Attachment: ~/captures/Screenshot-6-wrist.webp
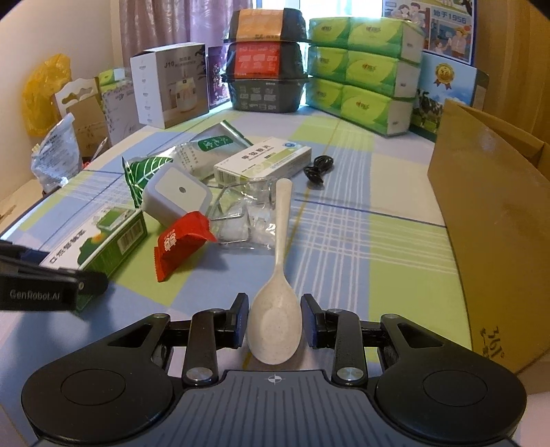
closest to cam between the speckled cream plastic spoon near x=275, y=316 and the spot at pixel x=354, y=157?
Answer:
The speckled cream plastic spoon near x=275, y=316.
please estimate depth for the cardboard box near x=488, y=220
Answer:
15.8cm.
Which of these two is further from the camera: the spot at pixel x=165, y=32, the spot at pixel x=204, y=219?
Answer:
The spot at pixel x=165, y=32.
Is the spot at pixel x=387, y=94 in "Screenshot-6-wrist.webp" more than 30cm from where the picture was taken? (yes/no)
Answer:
Yes.
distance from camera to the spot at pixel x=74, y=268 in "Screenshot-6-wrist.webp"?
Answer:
16.3cm.
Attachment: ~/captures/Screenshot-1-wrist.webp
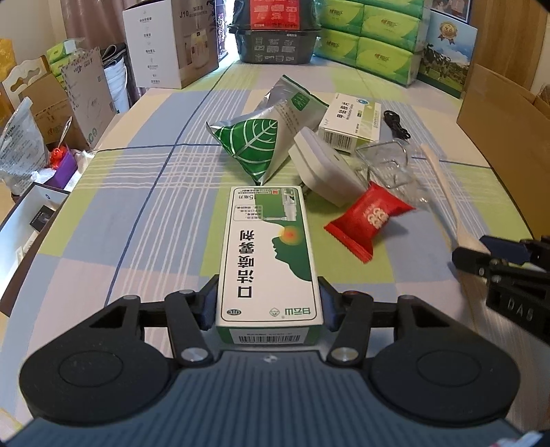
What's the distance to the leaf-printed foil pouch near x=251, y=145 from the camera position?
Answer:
24.6cm.
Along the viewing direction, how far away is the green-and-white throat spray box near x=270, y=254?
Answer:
15.2cm.
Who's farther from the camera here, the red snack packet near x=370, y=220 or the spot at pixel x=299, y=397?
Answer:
The red snack packet near x=370, y=220.
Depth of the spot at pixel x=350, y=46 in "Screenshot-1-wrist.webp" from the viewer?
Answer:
47.9cm.
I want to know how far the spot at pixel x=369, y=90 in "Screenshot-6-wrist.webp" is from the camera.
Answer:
43.7cm.
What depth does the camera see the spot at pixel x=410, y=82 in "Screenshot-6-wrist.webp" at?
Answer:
39.7cm.
